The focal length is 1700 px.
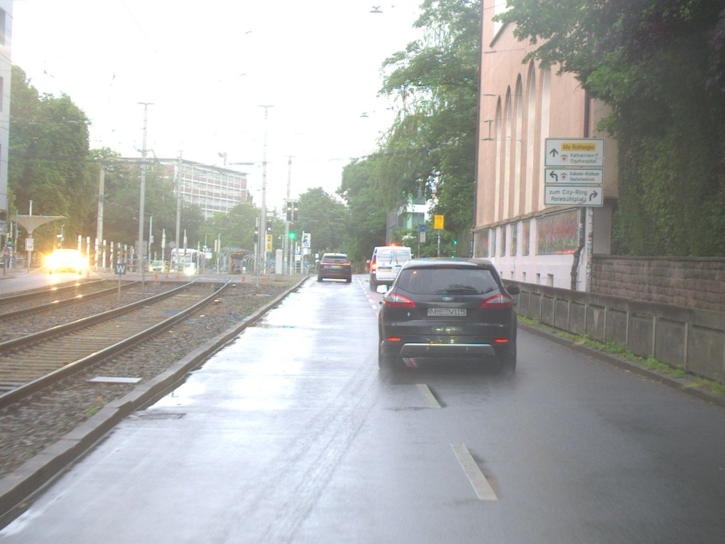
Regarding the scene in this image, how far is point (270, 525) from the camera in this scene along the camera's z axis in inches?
367

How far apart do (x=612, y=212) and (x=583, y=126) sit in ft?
18.7

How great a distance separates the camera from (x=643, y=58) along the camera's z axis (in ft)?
96.3

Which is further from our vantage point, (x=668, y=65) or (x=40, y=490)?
(x=668, y=65)

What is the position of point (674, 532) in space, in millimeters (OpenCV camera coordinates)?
(1736, 1440, 9428)

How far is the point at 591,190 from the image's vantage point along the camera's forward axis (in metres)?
40.9

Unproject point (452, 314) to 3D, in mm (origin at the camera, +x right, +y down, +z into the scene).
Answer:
(1112, 524, 20999)

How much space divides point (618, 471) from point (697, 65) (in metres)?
20.4

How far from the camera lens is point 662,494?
36.1 feet

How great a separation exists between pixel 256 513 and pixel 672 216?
26340 millimetres

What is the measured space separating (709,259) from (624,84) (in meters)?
7.65

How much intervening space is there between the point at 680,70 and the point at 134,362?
14712mm

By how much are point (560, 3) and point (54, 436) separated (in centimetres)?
2640

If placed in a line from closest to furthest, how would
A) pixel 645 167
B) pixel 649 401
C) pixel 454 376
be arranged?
pixel 649 401 < pixel 454 376 < pixel 645 167

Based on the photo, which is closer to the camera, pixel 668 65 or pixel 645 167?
pixel 668 65

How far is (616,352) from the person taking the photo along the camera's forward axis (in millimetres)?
25167

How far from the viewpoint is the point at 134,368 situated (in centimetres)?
2033

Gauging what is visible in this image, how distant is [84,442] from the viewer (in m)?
12.3

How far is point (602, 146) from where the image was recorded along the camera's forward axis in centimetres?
4082

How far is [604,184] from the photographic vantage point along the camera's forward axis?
4078 centimetres

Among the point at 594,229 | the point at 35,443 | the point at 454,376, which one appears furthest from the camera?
the point at 594,229

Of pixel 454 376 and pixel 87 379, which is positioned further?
pixel 454 376

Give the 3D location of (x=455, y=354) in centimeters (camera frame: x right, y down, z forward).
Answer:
(120, 106, 2182)
